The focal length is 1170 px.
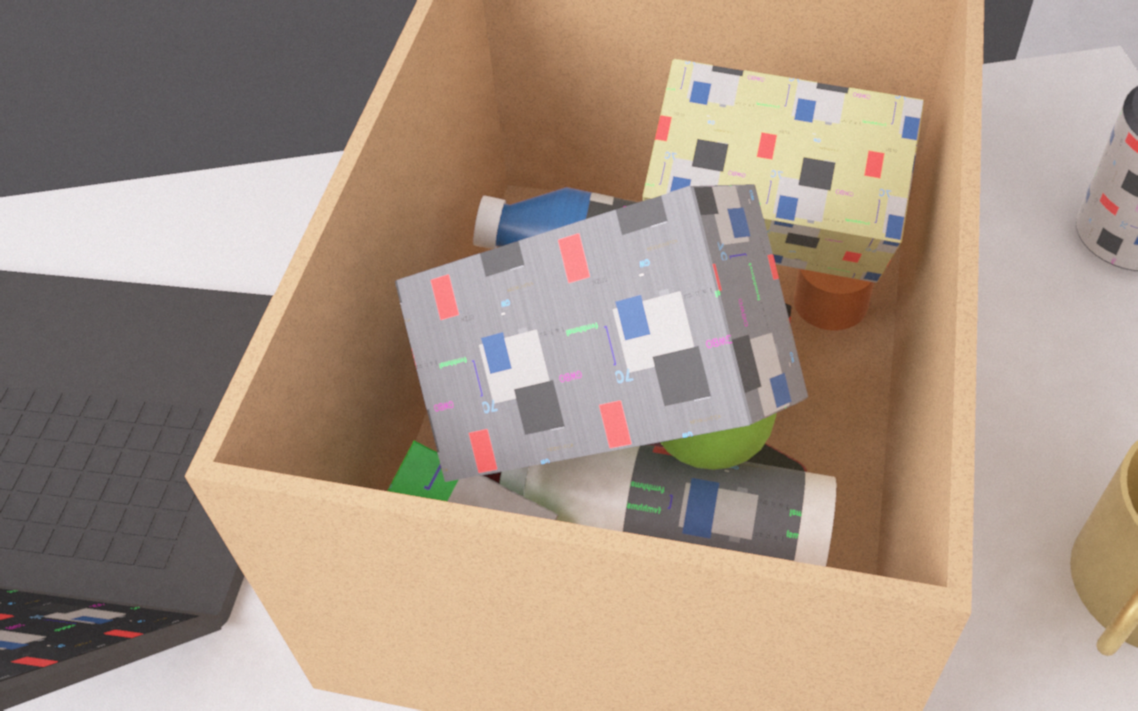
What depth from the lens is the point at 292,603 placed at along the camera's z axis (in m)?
0.54

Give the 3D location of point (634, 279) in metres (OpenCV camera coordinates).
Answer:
(0.027, -0.031, 0.476)

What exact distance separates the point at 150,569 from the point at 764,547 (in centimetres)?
35.3

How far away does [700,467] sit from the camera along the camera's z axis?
574mm

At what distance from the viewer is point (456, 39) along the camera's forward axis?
2.272 ft

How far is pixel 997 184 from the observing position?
2.744 feet

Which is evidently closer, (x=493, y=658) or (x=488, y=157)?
(x=493, y=658)

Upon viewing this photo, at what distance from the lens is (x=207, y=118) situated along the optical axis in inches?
41.51

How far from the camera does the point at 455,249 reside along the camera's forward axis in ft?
2.47

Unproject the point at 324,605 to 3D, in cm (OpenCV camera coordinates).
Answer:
(-11.2, 11.5, 53.6)

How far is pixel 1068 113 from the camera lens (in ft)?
2.88

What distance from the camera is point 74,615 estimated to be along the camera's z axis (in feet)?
2.00

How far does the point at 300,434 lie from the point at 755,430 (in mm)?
214

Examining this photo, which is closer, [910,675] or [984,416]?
[910,675]

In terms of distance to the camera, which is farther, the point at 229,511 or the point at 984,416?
the point at 984,416

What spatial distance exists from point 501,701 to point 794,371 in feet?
0.75

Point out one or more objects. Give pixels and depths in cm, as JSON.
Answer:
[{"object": "box", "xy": [605, 334], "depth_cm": 48.7}]

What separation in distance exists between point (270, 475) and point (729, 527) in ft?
0.75
